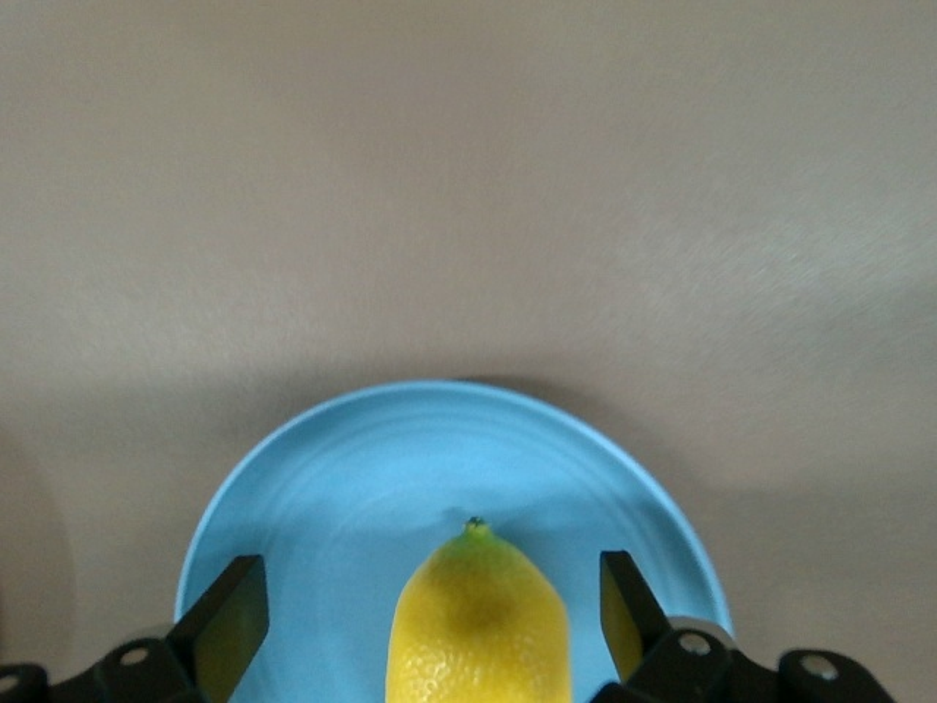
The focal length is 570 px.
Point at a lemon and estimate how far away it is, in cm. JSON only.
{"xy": [479, 633], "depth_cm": 16.1}
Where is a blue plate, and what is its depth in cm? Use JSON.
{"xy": [362, 484], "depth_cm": 21.4}
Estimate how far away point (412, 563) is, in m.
0.215
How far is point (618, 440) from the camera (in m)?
0.209
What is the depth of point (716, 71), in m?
0.201
